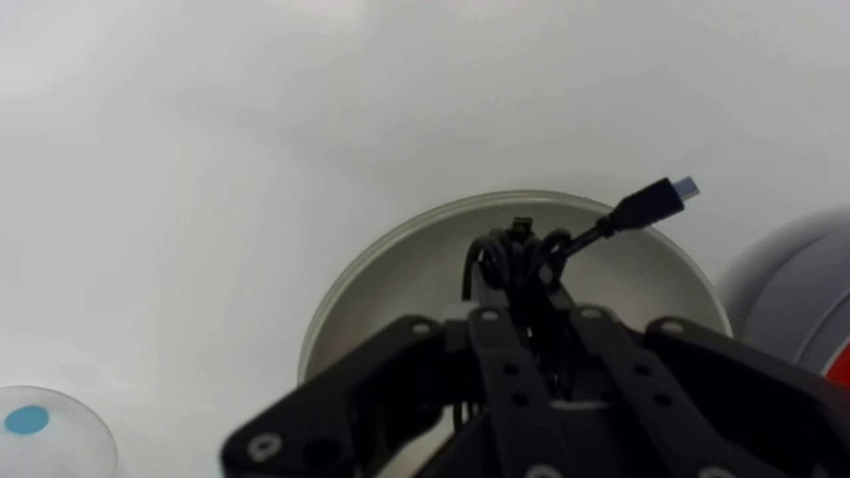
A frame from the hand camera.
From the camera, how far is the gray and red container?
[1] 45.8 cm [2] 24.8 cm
2

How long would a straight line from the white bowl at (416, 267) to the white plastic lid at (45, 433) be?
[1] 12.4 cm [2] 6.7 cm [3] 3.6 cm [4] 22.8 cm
4

